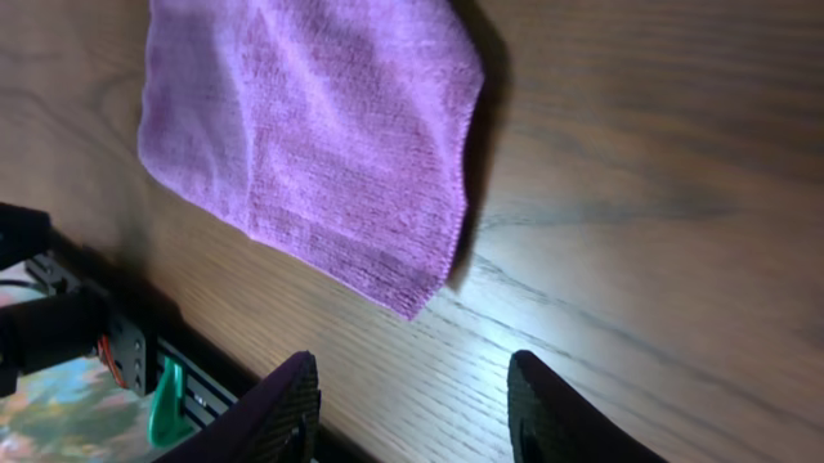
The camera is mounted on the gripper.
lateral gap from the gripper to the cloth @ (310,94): left: 2in
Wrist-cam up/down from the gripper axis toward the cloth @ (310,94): up
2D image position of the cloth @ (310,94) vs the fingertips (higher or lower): higher
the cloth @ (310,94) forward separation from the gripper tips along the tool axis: 7in
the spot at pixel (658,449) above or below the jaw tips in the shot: below
